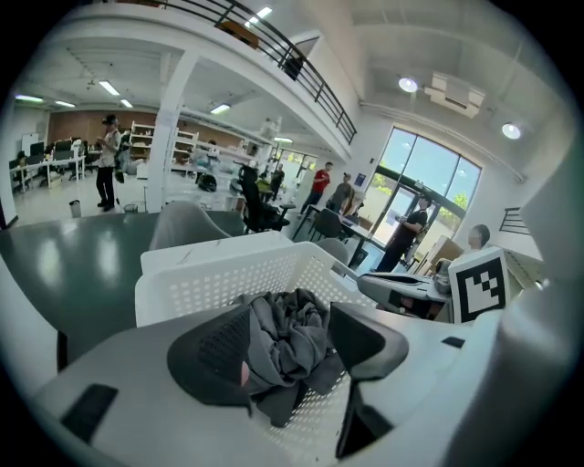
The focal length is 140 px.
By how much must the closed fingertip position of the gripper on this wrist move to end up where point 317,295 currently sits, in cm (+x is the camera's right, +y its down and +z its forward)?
(6.5, 11.4, 25.1)

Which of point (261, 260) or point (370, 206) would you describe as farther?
point (370, 206)

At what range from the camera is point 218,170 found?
2093 mm

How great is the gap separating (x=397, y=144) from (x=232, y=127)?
5134 mm

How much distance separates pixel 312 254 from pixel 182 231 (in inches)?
29.86

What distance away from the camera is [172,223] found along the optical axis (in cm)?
62.3

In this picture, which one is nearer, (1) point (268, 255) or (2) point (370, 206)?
(1) point (268, 255)

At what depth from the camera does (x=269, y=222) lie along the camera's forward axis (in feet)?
5.827

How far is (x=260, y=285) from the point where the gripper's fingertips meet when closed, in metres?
0.218

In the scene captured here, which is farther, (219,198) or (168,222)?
(219,198)

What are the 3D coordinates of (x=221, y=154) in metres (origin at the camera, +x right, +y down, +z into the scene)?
(-1.178, -1.365, 2.009)

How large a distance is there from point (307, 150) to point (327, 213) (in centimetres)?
457.2

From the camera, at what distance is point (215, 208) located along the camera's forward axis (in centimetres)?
270.3

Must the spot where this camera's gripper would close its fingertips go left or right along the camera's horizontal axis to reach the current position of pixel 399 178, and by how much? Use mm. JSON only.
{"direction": "right", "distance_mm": 3602}

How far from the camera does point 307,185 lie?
5.340 m

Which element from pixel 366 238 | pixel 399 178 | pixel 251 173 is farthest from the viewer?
pixel 399 178

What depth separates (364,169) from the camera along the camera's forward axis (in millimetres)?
4207

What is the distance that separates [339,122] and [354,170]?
1678mm

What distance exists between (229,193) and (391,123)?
5.741 meters

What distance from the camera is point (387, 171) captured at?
12.820 ft

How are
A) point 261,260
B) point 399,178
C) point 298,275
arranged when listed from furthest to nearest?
point 399,178
point 298,275
point 261,260

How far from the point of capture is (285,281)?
38.3cm

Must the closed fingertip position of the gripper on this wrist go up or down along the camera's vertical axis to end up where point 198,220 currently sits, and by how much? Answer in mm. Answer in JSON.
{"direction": "up", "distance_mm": 141}

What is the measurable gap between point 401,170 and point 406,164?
0.838 ft

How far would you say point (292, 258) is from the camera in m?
0.347

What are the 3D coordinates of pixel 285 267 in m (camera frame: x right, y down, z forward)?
(-0.014, 0.084, 0.344)

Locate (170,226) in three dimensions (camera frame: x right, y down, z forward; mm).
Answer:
(-651, -44, 607)
